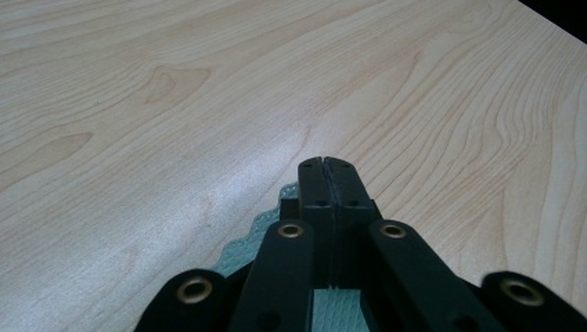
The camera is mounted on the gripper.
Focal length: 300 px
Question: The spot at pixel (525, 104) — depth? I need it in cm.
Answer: 20.8 centimeters

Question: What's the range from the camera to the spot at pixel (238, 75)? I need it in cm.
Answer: 16.9 centimeters

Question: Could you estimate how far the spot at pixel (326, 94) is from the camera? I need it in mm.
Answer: 175 millimeters

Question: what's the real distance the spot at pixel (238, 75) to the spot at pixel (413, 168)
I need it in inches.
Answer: 4.3 inches

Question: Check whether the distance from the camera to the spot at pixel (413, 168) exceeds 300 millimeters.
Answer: nope

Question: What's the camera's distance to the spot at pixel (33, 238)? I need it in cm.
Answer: 11.0 centimeters

